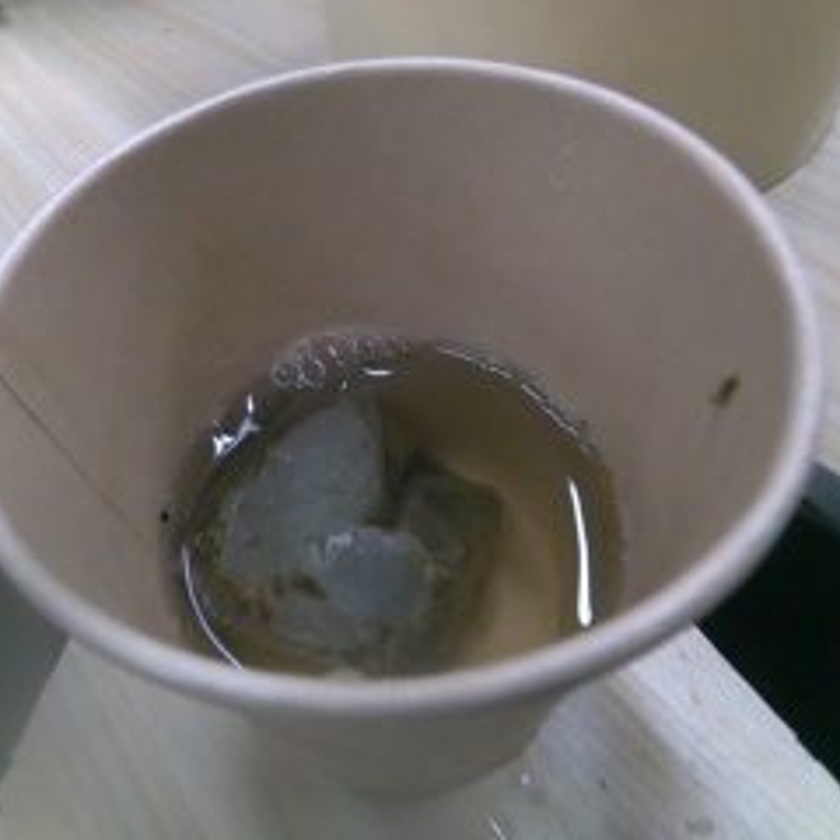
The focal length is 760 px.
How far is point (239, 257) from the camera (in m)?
0.09
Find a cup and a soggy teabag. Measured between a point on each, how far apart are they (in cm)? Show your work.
Cup: at (467, 201), depth: about 8.7 cm
Soggy teabag: at (341, 530), depth: about 8.8 cm
Offset in the image plane: about 4.0 cm
Depth offset = 8.8 - 8.7 = 0.1 cm
Straight-line distance = sqrt(offset in the image plane^2 + depth offset^2) = sqrt(4.0^2 + 0.1^2) = 4.0 cm
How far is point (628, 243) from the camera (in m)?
0.08
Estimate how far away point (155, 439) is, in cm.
9.1
